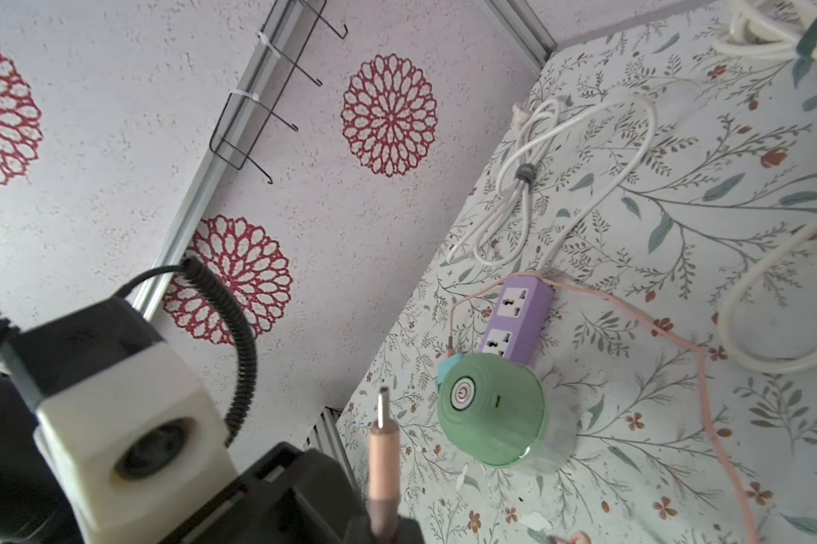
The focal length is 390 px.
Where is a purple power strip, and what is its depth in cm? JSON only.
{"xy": [521, 309], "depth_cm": 42.7}
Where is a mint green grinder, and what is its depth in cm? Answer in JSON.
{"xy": [498, 416], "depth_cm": 30.2}
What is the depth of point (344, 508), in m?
0.138
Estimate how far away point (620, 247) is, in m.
0.392
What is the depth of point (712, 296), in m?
0.309
